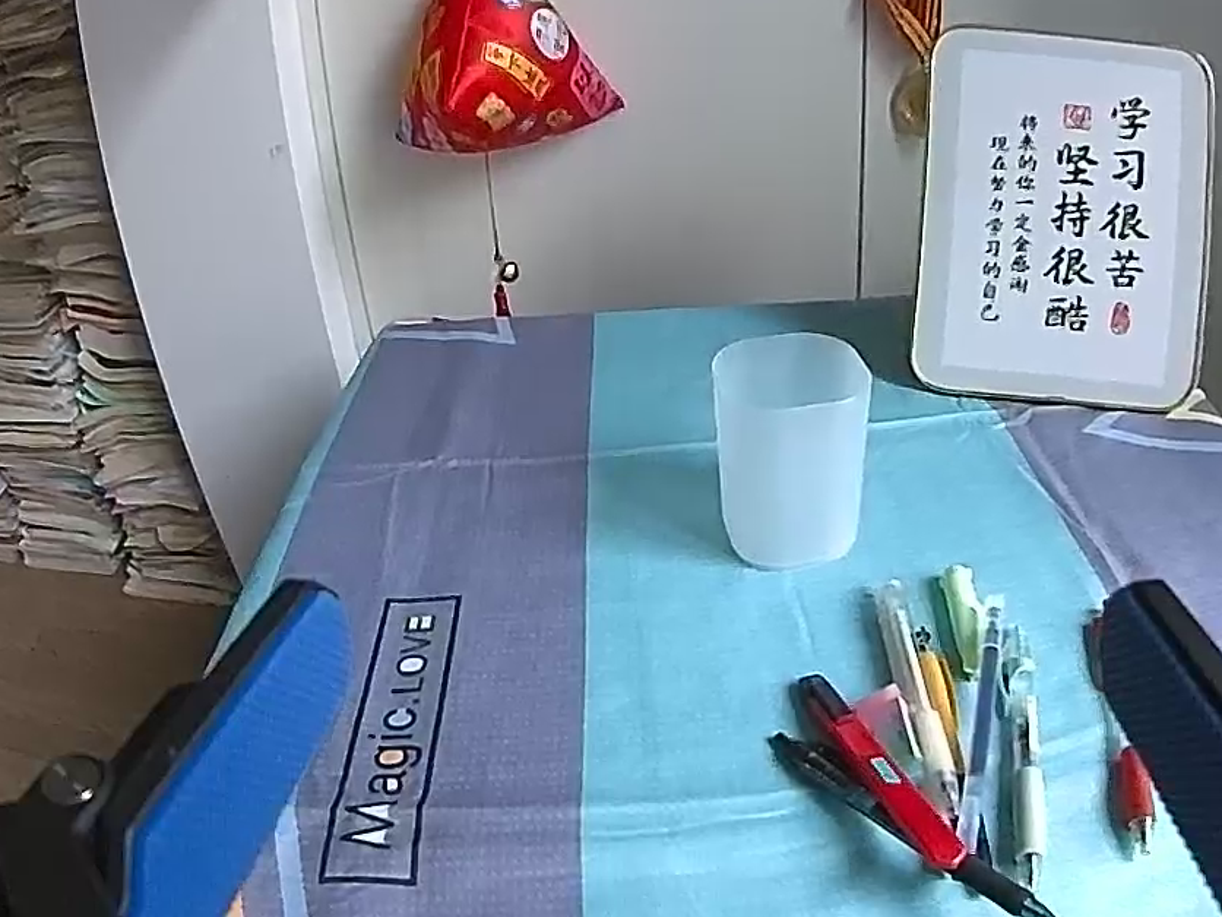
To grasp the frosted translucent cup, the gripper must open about 2.6in.
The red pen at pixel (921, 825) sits 10.5in from the camera.
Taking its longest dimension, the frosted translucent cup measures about 4.5in.
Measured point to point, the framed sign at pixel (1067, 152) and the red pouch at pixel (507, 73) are 16.5in apart.
